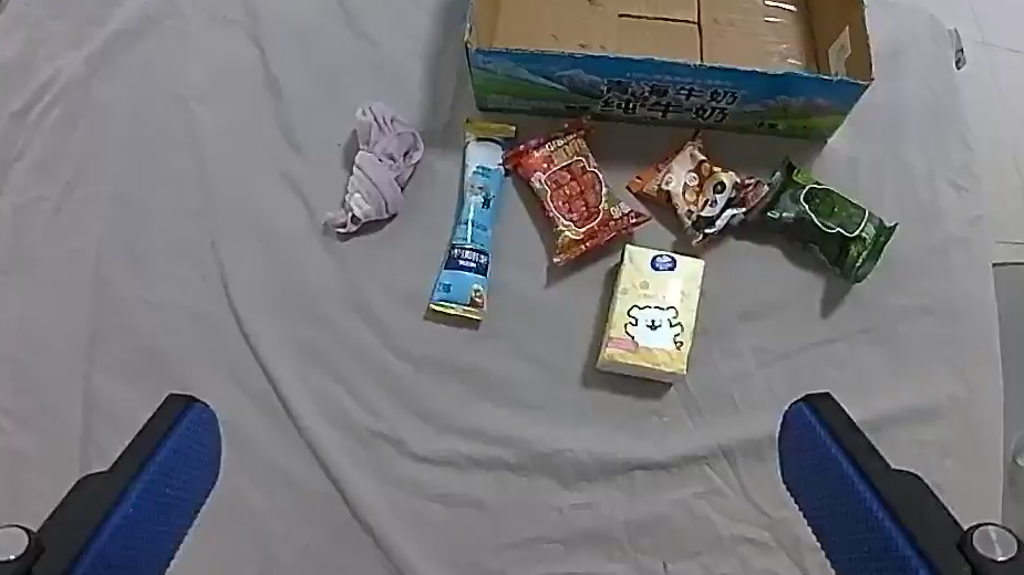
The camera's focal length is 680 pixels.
Which thirds line could the grey cloth at pixel x=228, y=332 reach without crossing the centre of the frame: right or left?
Options: right | left
Answer: left
Pushing the orange snack bag at pixel x=699, y=185 rightward: does that bring it nearer the image centre?
Options: no | yes
Answer: no
Does nudging the yellow tissue pack at pixel x=648, y=316 on its right side, as the camera sees it, move it farther or closer, relative to the blue tube pack at pixel x=468, y=227?
Options: closer | farther
Answer: closer
